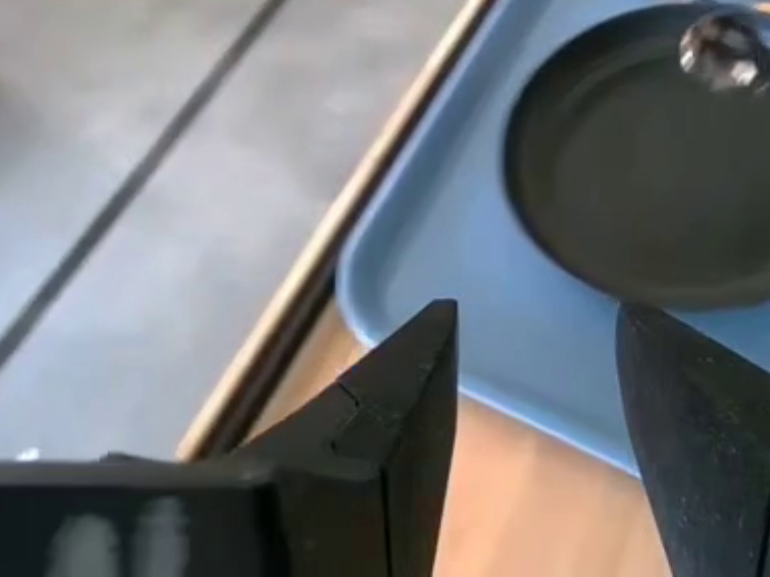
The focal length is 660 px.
How far are the gripper fingertips from the plate located at column 685, row 159, in meters? Just the number. 0.393
